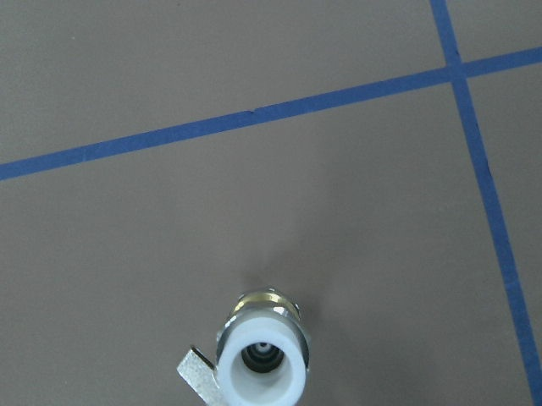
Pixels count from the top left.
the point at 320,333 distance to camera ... 24.5 cm
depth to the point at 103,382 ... 24.3 cm
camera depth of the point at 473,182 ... 24.9 cm
